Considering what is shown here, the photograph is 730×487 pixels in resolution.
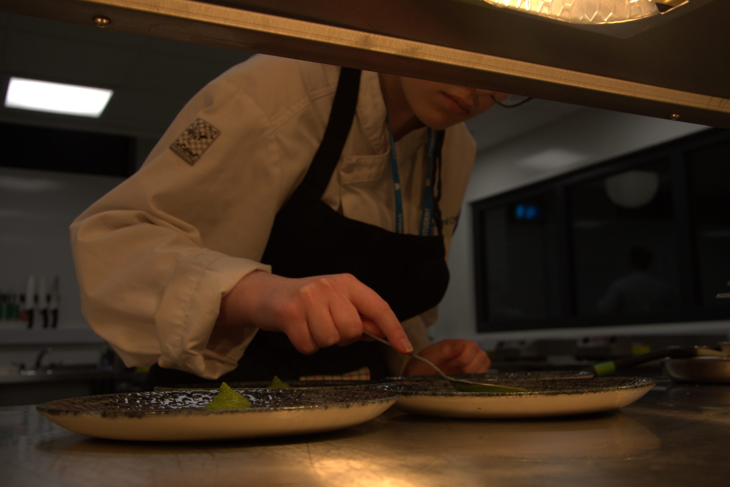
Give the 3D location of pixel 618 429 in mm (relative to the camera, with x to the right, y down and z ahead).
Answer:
(215, 158, 500)

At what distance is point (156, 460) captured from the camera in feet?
1.27

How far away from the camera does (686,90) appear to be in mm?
708

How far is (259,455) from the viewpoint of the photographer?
399mm

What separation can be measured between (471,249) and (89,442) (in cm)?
564

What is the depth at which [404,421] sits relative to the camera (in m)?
0.57

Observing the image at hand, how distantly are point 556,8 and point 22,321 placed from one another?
5.39 m

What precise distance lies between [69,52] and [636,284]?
437 centimetres

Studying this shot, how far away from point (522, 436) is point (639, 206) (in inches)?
187

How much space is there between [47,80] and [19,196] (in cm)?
152

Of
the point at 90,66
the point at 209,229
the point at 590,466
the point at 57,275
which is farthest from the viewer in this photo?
the point at 57,275

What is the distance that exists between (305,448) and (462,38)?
0.40 metres

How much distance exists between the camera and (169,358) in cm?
72

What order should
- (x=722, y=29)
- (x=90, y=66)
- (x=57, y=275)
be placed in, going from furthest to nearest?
(x=57, y=275) > (x=90, y=66) > (x=722, y=29)

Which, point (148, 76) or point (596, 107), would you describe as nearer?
point (596, 107)

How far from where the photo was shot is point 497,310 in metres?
5.84

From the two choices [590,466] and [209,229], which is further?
[209,229]

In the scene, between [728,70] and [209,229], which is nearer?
[728,70]

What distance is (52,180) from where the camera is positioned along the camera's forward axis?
5.28 meters

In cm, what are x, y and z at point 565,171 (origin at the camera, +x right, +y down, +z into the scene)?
(166, -60, 489)

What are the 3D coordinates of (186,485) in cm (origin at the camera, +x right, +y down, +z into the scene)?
(-10, 13, 32)

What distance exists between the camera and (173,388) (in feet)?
2.21

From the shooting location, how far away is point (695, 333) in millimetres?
3686
